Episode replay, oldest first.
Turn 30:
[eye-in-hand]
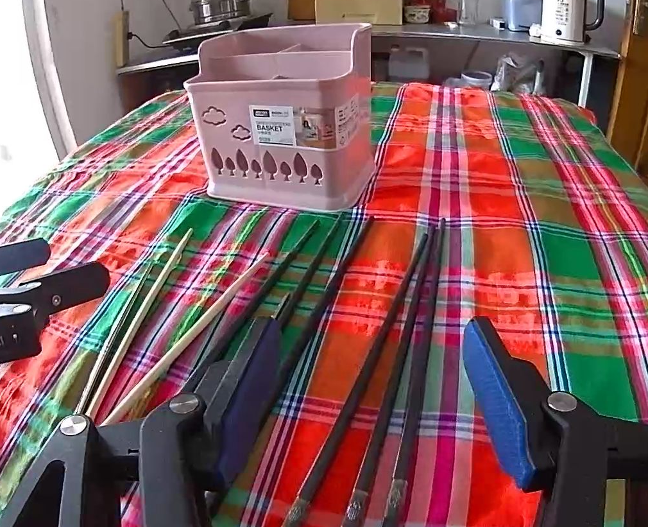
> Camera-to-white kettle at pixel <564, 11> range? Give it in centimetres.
82.6 centimetres
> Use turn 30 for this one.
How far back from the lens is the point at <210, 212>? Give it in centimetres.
33.1 centimetres
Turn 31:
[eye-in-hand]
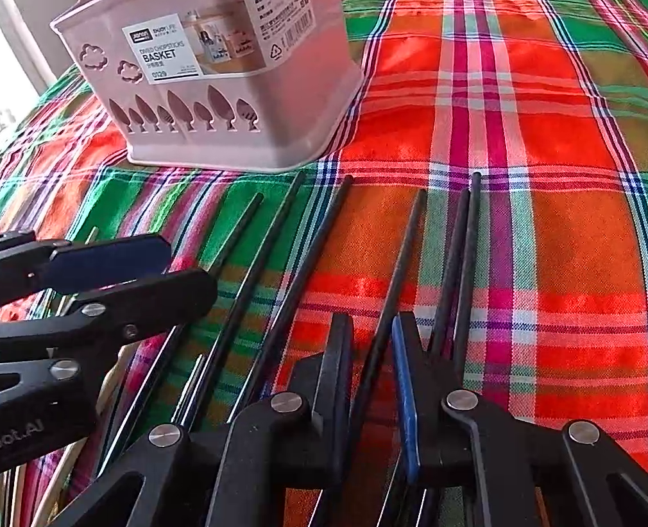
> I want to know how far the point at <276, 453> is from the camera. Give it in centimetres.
7.1 centimetres
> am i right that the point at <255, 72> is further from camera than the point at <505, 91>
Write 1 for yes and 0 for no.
0
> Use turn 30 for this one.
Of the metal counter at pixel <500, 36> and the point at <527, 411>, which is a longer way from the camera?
the metal counter at pixel <500, 36>
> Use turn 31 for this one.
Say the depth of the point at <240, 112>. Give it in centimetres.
17.1 centimetres
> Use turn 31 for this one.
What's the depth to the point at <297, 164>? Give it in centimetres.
18.5 centimetres
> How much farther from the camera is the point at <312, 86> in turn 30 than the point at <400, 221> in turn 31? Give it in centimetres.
10.4 centimetres
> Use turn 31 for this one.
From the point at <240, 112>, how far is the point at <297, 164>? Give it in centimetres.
3.7 centimetres
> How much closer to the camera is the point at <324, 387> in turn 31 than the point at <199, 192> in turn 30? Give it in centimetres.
27.5 centimetres
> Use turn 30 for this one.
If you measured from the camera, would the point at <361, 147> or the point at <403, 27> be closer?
the point at <361, 147>
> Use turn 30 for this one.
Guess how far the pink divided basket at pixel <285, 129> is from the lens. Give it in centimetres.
28.8 centimetres
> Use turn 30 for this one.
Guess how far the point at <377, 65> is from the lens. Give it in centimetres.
140.9 centimetres
